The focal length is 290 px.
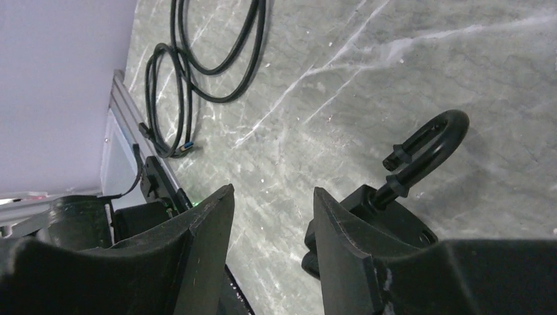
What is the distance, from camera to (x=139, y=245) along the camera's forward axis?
0.07m

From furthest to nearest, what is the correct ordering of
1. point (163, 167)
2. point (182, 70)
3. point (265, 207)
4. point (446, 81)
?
point (163, 167) → point (182, 70) → point (265, 207) → point (446, 81)

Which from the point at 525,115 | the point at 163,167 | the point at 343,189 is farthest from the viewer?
the point at 163,167

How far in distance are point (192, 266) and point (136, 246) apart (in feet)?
0.06

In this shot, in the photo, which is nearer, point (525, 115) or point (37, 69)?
point (525, 115)

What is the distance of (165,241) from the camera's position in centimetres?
7.5

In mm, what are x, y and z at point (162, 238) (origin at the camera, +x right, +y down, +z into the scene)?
(-33, 23, 78)

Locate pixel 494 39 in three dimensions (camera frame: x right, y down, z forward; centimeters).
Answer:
(9.9, -5.5, 13.1)

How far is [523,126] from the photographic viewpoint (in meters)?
0.13

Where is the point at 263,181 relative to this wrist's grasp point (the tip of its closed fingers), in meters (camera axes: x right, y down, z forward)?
(-0.013, 0.004, 0.105)

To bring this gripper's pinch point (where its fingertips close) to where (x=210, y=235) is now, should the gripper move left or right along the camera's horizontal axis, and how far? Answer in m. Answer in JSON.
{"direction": "left", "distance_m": 0.020}

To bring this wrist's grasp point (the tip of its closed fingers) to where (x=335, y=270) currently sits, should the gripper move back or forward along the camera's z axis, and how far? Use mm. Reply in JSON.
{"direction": "back", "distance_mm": 65}

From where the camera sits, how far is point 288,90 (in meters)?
0.22

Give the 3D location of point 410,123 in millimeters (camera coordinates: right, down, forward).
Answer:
(72, -19, 161)

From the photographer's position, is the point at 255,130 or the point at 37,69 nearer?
the point at 255,130

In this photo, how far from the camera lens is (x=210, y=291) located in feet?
0.34

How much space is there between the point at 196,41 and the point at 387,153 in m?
0.24

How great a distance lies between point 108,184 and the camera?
588 mm

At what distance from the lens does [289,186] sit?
231 mm

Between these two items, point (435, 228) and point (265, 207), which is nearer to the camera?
point (435, 228)

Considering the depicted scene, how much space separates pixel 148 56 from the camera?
401 mm

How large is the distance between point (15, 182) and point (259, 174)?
1.780ft

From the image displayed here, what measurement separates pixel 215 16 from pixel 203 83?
0.07 meters

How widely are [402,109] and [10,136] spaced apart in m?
0.60

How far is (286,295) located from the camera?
24.6 centimetres

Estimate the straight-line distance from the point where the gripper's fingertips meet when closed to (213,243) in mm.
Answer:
51

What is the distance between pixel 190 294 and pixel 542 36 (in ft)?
0.56
